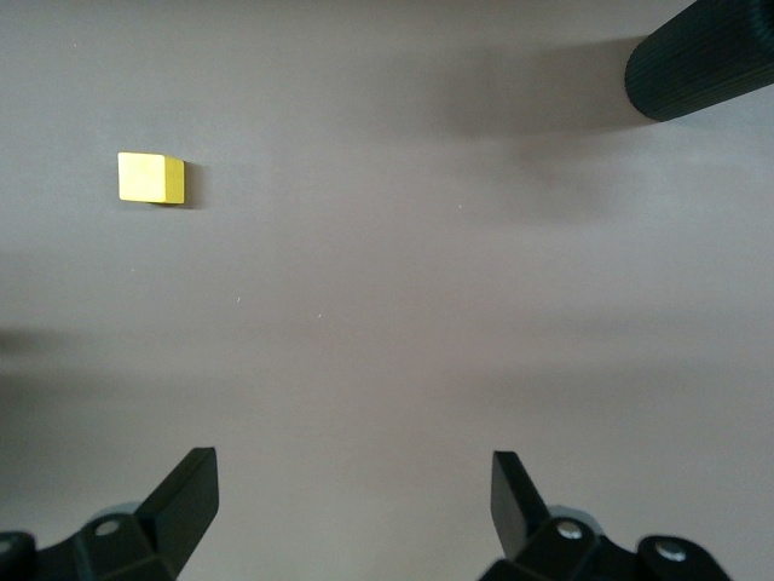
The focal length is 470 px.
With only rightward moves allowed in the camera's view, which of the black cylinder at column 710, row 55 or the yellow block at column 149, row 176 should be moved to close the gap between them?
the yellow block
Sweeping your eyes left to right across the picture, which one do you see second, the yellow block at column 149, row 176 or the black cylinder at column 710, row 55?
the black cylinder
